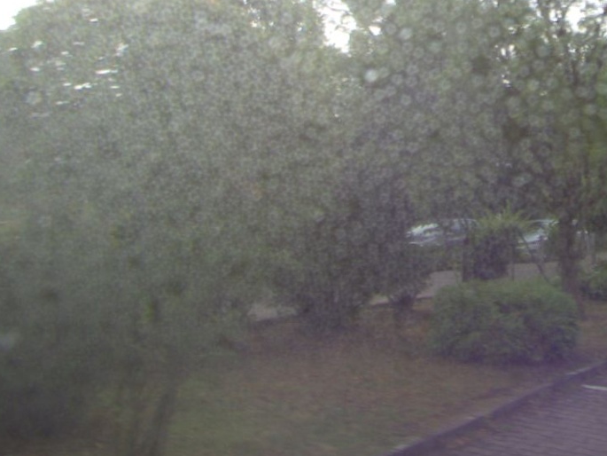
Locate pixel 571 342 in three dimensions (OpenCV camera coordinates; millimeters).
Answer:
(2653, 1097, 8315)

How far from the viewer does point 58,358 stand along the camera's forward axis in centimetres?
582

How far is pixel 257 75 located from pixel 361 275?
21.3 ft

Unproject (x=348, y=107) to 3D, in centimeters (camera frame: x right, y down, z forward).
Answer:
(53, -130, 978)

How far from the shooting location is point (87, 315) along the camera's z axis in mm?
5765

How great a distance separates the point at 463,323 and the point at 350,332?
2.64 m

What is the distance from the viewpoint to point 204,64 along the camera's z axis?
3.96m

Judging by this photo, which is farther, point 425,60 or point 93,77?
point 425,60

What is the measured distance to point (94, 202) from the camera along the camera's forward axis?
4045 millimetres

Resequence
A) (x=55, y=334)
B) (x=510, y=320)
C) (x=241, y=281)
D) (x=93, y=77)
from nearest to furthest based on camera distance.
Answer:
(x=93, y=77) → (x=241, y=281) → (x=55, y=334) → (x=510, y=320)

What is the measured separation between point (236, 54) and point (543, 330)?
4.96m

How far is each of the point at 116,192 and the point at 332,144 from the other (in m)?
1.06

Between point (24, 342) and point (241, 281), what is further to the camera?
point (24, 342)

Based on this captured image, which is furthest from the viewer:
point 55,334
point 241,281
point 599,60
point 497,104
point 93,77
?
point 599,60

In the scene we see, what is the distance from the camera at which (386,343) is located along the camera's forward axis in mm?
9765

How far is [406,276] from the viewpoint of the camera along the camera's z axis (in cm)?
1221

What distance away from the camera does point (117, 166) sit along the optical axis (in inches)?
173

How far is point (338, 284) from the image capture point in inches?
404

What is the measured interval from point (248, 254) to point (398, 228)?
6203 millimetres

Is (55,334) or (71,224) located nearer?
(71,224)

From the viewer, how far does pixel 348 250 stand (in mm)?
10066

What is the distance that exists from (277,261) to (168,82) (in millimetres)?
1468

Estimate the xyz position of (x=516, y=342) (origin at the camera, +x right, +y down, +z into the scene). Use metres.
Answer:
(2.01, 1.05, 8.03)
